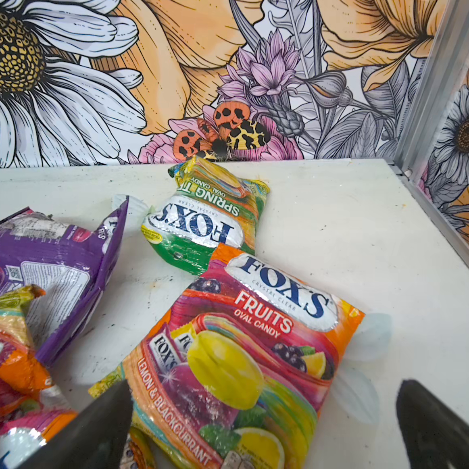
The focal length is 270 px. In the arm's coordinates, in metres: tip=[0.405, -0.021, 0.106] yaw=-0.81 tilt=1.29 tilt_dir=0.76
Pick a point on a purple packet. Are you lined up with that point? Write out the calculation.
Purple packet: at (39, 251)
Spot straight below the gripper: (260, 450)
Offset right in the picture: about -0.172 m
Offset up in the picture: about 0.115 m
Picture right, in the arm's axes = (cos(yaw), sin(yaw)) = (cos(-0.81), sin(-0.81)) = (0.689, -0.724)
Picture up, in the arm's axes = (-sin(yaw), cos(yaw)) = (0.724, 0.689)
Move = offset right * picture right + offset up * picture up = -0.172 * (0.689, -0.724) + 0.115 * (0.724, 0.689) = (-0.035, 0.204) m
Target = tip + move = (0.405, -0.021) + (-0.035, 0.204) = (0.370, 0.183) m
Length of the move = sqrt((-0.035)^2 + 0.204^2) = 0.207 m
Lined up (within 0.02 m)? 0.207 >= 0.02, so no
